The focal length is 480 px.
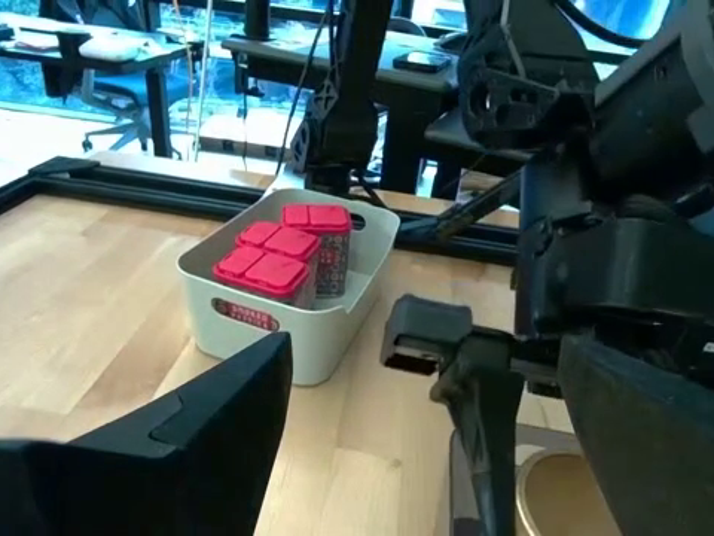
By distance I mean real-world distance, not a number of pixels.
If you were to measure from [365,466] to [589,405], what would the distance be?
265 mm

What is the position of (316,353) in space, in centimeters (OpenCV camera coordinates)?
(-3.1, 6.5, 36.3)

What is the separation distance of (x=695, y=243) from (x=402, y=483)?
23.4 centimetres

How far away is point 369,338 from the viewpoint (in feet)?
1.462

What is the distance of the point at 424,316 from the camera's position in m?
0.201

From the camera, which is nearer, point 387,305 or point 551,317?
point 551,317

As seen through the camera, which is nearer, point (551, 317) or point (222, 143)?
point (551, 317)

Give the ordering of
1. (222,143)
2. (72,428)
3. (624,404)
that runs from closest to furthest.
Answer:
(624,404)
(72,428)
(222,143)

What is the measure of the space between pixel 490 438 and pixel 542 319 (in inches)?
2.20

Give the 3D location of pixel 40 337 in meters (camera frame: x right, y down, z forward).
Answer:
(-0.260, 0.057, 0.399)

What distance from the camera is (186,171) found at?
0.703 meters

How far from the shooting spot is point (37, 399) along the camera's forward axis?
1.136ft

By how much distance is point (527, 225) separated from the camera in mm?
251

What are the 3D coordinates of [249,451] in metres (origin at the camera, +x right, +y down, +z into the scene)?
(-0.018, 0.031, 0.081)

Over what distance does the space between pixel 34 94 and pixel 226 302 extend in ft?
12.200

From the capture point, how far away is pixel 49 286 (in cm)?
45.8

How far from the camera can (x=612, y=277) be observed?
0.574 ft

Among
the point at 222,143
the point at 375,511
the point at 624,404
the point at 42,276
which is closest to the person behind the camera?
the point at 624,404

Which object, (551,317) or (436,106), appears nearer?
(551,317)

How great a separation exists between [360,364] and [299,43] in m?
0.773

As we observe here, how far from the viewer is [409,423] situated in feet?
1.197

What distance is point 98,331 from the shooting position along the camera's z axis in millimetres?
414

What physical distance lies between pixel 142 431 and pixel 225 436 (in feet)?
0.041
